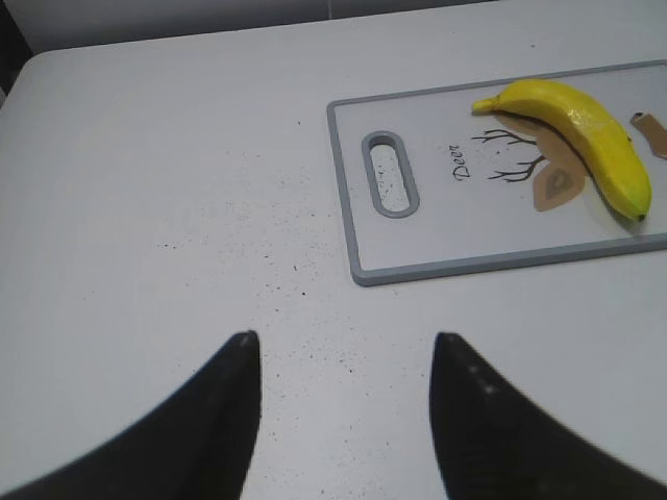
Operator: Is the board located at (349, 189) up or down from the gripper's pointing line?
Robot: down
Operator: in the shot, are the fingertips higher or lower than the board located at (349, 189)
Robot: lower
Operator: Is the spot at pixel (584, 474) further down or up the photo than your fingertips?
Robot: down
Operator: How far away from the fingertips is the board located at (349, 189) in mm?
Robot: 350 millimetres
